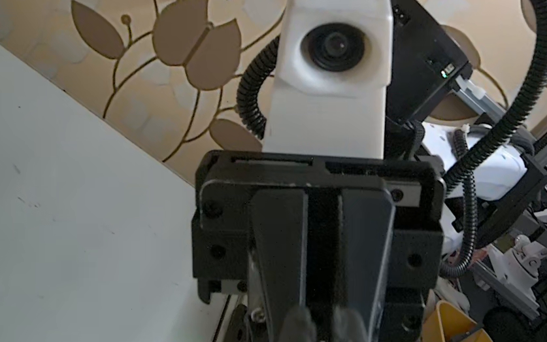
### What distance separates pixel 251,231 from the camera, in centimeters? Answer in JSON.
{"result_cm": 15.6}

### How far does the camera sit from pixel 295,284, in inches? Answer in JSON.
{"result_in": 5.4}

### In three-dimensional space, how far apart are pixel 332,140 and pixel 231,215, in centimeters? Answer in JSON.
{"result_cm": 4.8}

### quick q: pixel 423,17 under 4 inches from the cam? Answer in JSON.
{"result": false}

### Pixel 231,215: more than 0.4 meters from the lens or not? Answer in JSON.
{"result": false}

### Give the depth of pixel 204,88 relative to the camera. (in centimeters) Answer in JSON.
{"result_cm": 76.9}

